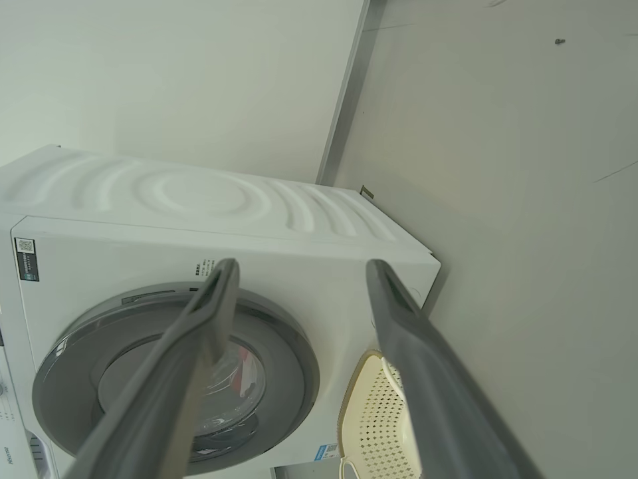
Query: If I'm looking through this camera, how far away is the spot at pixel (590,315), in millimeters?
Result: 392 millimeters
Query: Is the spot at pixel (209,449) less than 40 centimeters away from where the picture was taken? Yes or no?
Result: no
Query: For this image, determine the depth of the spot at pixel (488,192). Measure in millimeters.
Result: 568 millimeters
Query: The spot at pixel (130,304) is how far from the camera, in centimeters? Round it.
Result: 43 centimeters
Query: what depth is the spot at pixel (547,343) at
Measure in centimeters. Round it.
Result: 43 centimeters
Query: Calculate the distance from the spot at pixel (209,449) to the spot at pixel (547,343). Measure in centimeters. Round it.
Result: 63 centimeters
